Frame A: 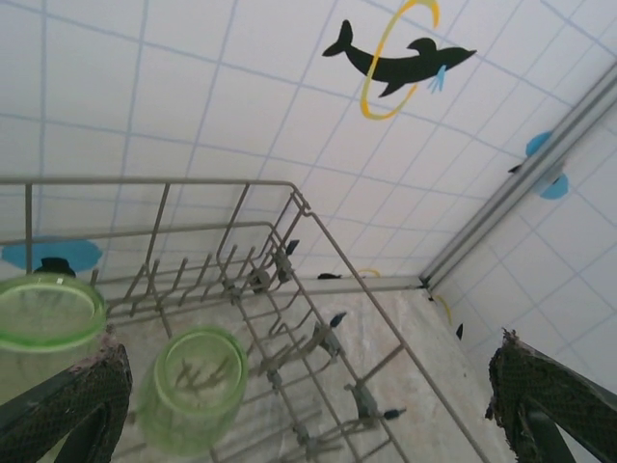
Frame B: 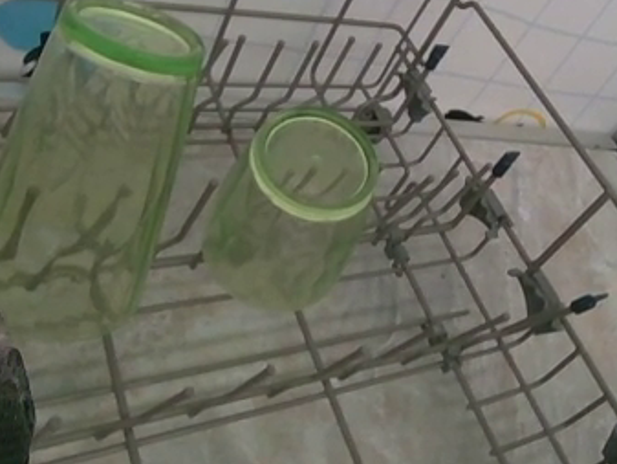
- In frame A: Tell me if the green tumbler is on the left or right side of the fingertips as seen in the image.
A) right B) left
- B
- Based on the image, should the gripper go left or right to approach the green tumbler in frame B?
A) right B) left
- B
